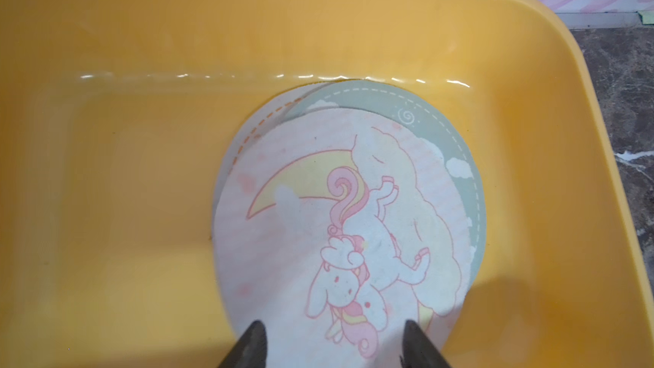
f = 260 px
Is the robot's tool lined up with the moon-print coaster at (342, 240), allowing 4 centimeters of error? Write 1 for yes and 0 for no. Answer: 1
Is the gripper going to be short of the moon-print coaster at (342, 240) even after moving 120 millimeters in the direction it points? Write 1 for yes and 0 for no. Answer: 0
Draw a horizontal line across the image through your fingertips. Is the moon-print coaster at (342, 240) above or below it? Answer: above
